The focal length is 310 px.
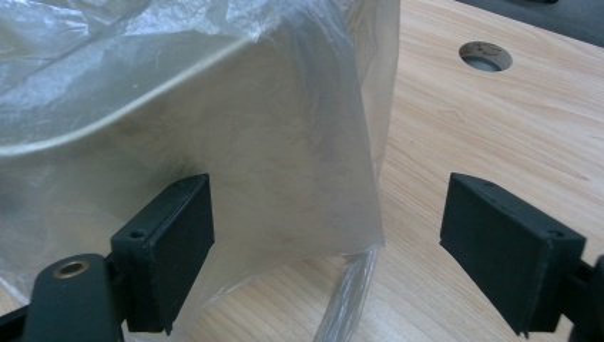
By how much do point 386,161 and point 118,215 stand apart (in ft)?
0.61

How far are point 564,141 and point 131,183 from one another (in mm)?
297

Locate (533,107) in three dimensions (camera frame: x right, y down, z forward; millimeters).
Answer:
(198, -54, 262)

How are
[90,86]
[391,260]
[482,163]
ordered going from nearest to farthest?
1. [90,86]
2. [391,260]
3. [482,163]

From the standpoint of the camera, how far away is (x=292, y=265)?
190 mm

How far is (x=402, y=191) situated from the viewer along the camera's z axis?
0.715ft

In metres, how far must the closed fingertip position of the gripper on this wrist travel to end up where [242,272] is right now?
0.09

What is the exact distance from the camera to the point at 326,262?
0.625ft

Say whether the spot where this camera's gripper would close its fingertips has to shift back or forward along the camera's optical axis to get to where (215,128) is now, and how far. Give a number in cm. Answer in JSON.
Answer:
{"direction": "back", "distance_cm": 2.4}

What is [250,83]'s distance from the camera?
0.273 ft

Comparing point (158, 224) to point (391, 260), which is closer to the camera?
point (158, 224)

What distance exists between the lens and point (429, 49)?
0.31 metres

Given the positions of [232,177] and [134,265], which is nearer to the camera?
[134,265]

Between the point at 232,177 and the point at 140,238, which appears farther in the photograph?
the point at 232,177

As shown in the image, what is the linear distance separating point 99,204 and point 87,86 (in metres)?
0.03

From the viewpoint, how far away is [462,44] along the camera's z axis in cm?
31.7

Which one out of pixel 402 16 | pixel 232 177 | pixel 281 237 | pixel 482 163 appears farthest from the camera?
pixel 402 16

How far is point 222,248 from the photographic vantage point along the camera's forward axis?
14.0 centimetres

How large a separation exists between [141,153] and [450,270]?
0.590 ft

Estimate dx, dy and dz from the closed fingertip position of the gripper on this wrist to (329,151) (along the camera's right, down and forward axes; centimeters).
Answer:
(0.1, -1.3, -0.1)

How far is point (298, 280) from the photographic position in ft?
0.61

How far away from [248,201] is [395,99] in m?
0.20

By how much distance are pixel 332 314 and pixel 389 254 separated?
0.166 ft

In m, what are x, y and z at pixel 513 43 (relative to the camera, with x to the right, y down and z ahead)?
(0.218, -0.131, 0.315)

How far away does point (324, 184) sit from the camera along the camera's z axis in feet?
0.42

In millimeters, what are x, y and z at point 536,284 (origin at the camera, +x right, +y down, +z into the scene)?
(49, 24, 64)

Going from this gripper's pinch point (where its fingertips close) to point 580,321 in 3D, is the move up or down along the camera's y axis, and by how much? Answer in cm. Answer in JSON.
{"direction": "down", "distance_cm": 2.3}
